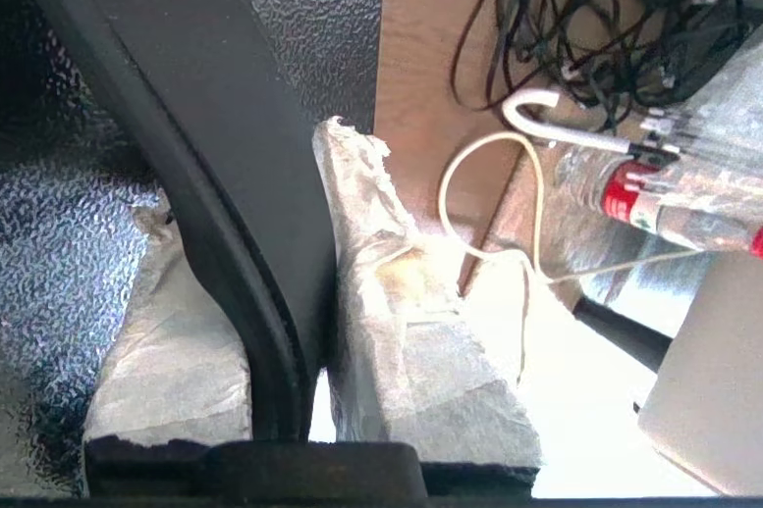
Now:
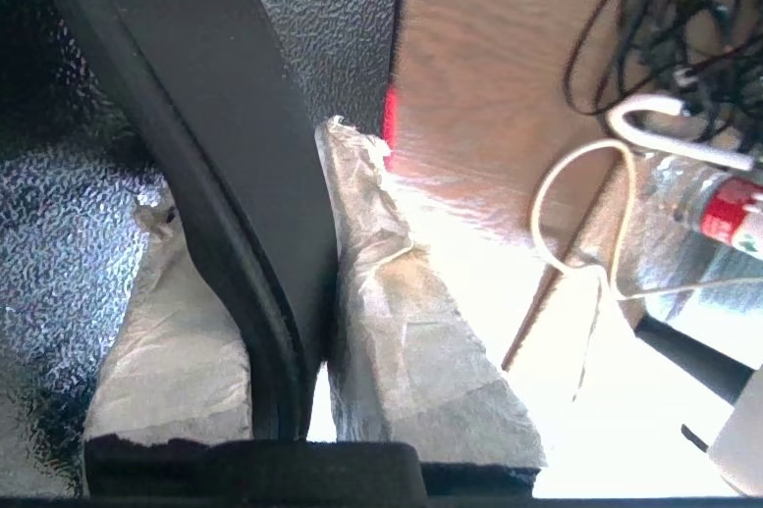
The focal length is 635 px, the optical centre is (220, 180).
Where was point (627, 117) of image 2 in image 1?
[520, 110]
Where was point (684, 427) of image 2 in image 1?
[635, 404]
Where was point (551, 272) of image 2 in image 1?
[470, 258]
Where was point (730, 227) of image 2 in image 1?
[626, 206]
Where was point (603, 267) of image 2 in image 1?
[524, 251]
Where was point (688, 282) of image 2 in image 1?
[620, 264]
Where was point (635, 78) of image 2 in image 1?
[520, 75]
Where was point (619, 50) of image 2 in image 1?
[500, 50]
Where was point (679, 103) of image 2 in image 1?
[561, 96]
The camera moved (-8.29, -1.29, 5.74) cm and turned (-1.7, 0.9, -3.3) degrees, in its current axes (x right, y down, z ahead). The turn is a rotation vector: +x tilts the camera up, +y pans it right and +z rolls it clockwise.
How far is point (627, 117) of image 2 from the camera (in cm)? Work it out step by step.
Match in image 1: (520, 110)
Lens distortion: small
With the camera's turn undone = (520, 110) rotated by (1.7, -0.9, 3.3) degrees = (513, 109)
Parallax in x = 513 - 627 = -114 px
Pixels from centre = 513 - 220 = 293 px
Depth = (focal length · move right - pixels from centre · move ahead) / parallax = (635 · (-8.29) - 293 · 5.74) / (-114) = (-5264.15 - 1681.82) / (-114) = -6945.97 / (-114) = 60.9 cm
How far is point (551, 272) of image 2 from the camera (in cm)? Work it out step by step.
Match in image 1: (470, 258)
Lens distortion: small
With the camera's turn undone = (470, 258) rotated by (1.7, -0.9, 3.3) degrees = (453, 252)
Parallax in x = 453 - 551 = -98 px
Pixels from centre = 453 - 220 = 233 px
Depth = (focal length · move right - pixels from centre · move ahead) / parallax = (635 · (-8.29) - 233 · 5.74) / (-98) = (-5264.15 - 1337.42) / (-98) = -6601.57 / (-98) = 67.4 cm
